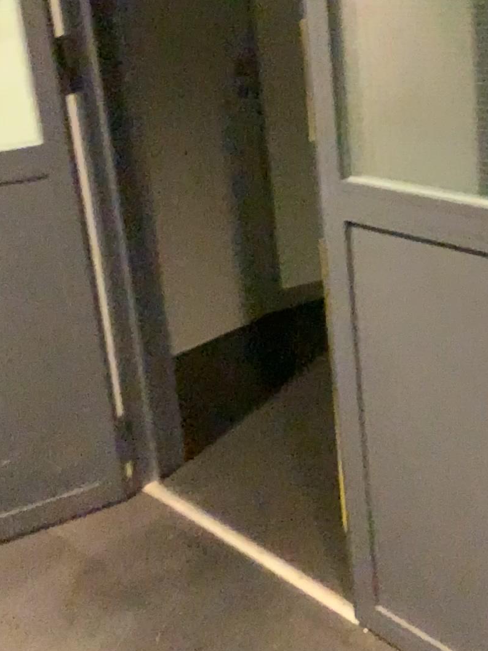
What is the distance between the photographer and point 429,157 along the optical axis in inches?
65.1

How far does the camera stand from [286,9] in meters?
3.72

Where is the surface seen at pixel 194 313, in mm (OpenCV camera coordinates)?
(-189, -47, 3807)

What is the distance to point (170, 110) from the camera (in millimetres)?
3511

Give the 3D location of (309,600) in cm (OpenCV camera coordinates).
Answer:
(16, 64, 237)

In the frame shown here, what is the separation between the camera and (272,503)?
2774mm

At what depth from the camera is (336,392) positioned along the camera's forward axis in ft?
6.61

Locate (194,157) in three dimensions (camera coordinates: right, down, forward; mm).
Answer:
(-187, -628, 3663)

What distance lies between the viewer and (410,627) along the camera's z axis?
2.10m

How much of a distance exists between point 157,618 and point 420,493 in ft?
2.59

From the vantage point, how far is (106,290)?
2.70 m

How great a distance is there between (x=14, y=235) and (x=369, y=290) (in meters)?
1.05

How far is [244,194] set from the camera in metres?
3.90

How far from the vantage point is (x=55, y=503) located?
9.15ft
